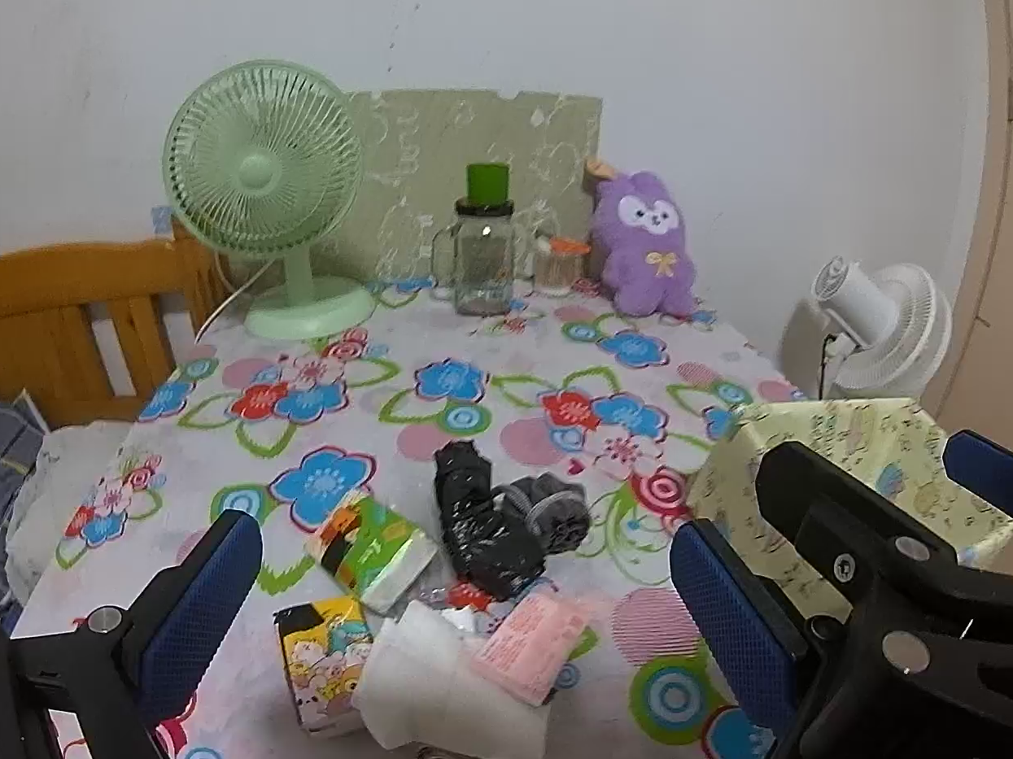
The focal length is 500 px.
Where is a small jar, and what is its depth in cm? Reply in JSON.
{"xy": [557, 268], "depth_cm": 67.0}
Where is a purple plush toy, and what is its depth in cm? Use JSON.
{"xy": [645, 244], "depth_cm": 61.7}
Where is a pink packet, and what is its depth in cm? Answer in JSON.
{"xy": [531, 643], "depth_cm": 22.3}
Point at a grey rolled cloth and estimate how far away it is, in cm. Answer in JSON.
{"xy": [552, 508], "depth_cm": 29.7}
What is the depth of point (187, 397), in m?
0.467
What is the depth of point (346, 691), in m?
0.201
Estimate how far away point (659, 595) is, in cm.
27.5
